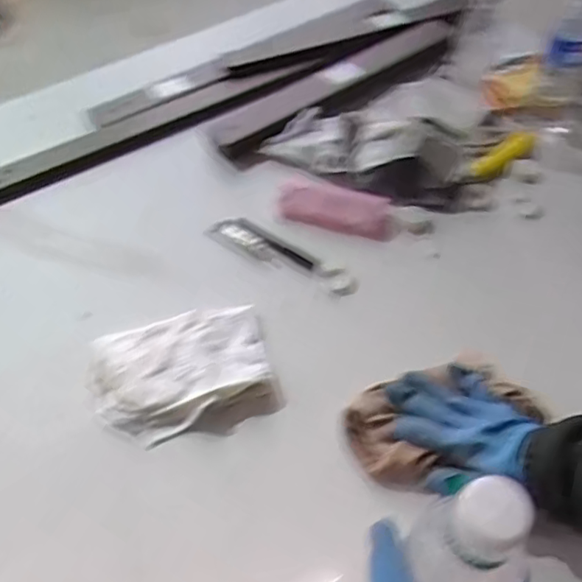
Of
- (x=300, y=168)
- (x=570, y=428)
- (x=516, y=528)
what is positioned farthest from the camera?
(x=300, y=168)

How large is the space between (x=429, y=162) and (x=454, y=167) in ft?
0.127

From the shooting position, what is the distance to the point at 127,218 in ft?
2.690

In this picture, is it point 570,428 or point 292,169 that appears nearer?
point 570,428

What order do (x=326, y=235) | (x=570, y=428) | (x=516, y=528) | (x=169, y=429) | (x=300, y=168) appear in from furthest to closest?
(x=300, y=168) > (x=326, y=235) > (x=169, y=429) > (x=570, y=428) > (x=516, y=528)

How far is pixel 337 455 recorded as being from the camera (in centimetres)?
60.5

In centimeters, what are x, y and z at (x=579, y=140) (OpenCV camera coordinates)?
(49.4, -25.8, 97.2)

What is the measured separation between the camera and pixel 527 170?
2.924 ft

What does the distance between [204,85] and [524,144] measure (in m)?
0.618

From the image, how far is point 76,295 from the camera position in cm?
75.8

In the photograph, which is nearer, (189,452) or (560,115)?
(189,452)

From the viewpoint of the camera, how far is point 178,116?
120.3 cm

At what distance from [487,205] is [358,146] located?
0.721 ft

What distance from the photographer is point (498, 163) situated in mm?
928

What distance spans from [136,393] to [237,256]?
0.242m

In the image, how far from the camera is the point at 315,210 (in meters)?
0.834

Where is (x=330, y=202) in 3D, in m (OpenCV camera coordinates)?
(0.058, -0.129, 0.828)

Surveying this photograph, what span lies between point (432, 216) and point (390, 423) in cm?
35.4

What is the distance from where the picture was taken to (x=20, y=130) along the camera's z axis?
1.076 metres

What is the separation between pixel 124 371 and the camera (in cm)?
65.7

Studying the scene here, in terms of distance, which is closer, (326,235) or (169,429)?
(169,429)

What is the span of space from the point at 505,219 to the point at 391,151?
0.648ft

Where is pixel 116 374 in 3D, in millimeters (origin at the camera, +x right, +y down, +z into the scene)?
(-202, 97, 656)
